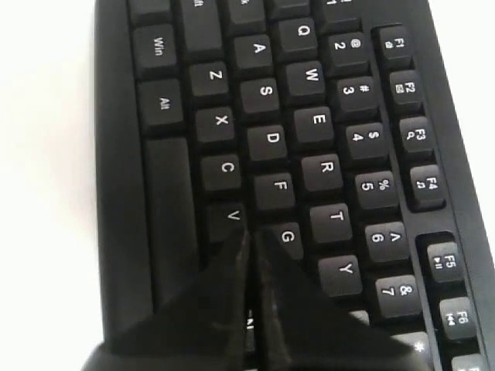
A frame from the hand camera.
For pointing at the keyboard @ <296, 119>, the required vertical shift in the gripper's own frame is up.
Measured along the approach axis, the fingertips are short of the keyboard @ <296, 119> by 4.4 centimetres.
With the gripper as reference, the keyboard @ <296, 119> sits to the right.
